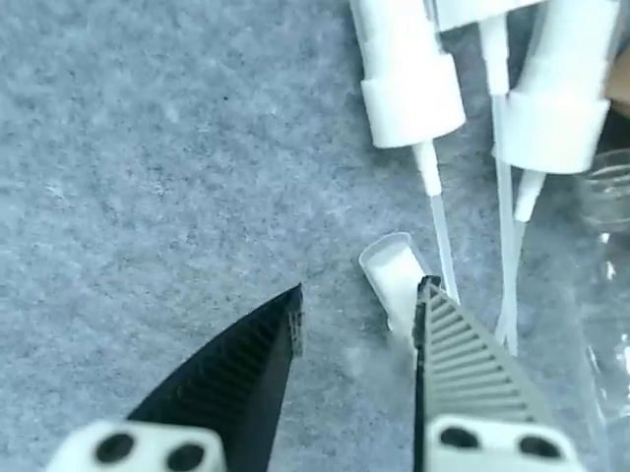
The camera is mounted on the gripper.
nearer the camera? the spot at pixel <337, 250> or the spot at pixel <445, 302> The spot at pixel <445, 302>.
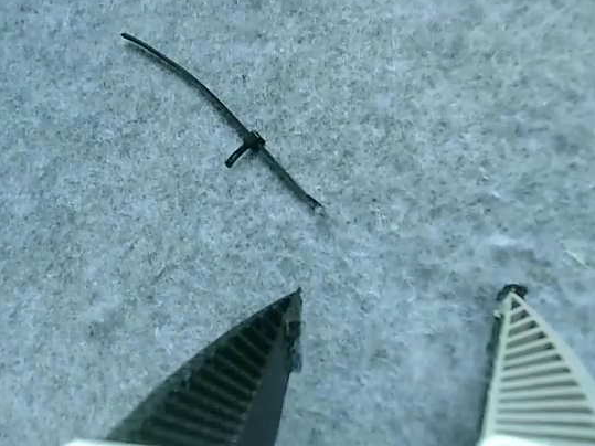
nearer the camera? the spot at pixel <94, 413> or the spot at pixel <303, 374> The spot at pixel <303, 374>.
